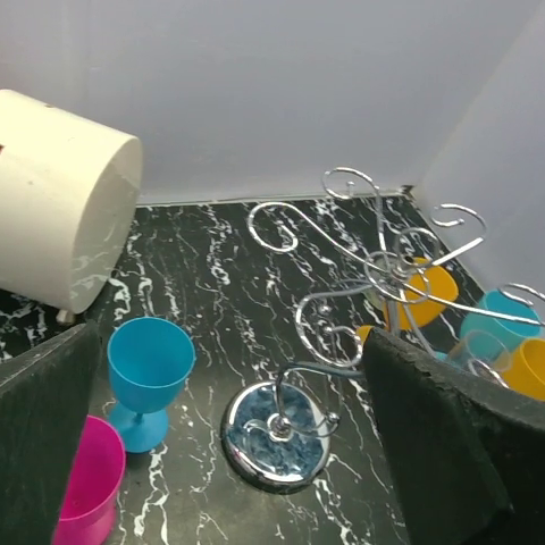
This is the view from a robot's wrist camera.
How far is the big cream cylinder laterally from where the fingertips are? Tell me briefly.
I'd say 20.9 centimetres to the left.
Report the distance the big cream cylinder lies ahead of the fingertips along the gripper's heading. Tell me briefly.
Close to 27.9 centimetres.
